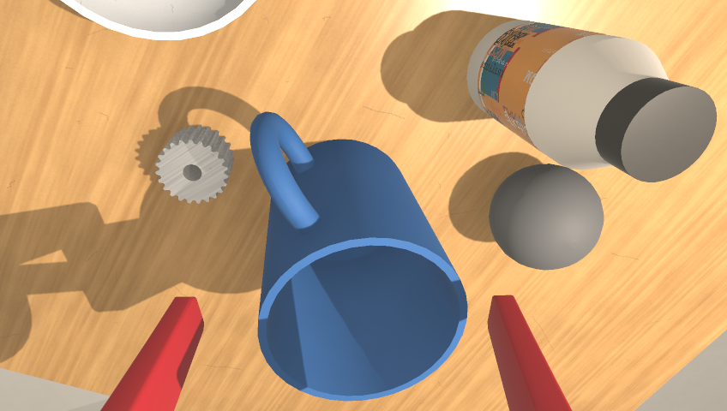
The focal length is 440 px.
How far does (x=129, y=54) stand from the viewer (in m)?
0.198

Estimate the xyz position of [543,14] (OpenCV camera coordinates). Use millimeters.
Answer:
(88, -94, 216)

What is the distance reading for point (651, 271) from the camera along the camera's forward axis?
306 mm

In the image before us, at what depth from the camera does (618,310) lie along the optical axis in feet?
1.046

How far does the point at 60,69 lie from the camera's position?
19.7cm

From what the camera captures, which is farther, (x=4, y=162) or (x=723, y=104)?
(x=723, y=104)

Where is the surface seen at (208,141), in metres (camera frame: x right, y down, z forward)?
(-0.072, -0.030, 0.206)

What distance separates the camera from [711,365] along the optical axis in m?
1.724

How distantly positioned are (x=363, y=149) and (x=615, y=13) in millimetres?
144

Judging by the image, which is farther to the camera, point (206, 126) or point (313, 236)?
point (206, 126)

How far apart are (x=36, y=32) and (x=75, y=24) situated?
17 millimetres

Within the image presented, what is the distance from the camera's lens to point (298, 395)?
1.026ft

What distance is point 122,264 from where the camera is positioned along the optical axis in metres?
0.246

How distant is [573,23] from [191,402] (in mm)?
328

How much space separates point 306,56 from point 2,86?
5.38 inches

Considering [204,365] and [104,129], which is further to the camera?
[204,365]

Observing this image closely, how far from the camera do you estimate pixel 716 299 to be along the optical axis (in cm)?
32.8

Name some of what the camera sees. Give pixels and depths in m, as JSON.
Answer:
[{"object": "bottle", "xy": [590, 99], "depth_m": 0.143}, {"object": "gear", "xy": [201, 154], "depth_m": 0.200}, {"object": "mug", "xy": [351, 294], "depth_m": 0.233}, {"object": "ball", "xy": [546, 217], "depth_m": 0.210}]
